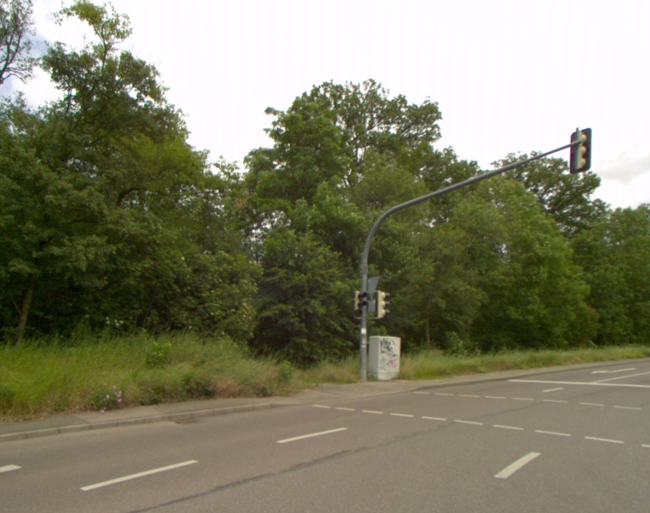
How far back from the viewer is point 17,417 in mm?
7741

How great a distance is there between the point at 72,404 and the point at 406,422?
6601 mm

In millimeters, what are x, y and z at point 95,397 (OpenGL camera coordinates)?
(-4616, -2777, -8720)

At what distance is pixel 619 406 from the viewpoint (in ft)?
36.6

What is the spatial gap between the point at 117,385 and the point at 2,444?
317 centimetres

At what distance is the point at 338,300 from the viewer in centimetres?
2108

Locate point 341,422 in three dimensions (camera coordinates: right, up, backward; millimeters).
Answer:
(303, -3269, -8912)

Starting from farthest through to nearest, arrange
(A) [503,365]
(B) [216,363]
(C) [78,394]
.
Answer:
(A) [503,365] > (B) [216,363] > (C) [78,394]

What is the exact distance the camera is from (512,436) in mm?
7892

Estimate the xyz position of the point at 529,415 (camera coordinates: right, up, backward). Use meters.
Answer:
(4.23, -3.34, -9.78)

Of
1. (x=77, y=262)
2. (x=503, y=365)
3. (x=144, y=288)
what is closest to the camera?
(x=77, y=262)

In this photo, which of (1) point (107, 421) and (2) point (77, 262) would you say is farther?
(2) point (77, 262)

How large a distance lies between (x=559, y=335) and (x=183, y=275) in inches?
1372

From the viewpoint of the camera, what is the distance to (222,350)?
12329 millimetres

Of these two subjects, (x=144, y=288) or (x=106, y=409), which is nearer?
(x=106, y=409)

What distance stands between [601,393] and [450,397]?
14.5 feet

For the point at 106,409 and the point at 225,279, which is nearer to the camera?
the point at 106,409

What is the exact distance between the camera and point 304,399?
11.9m

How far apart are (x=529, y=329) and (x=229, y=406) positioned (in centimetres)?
3066

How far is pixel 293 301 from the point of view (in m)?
18.8

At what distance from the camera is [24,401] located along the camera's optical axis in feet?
25.7

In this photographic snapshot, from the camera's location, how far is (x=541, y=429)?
8.38 m

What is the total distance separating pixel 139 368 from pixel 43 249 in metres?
4.25
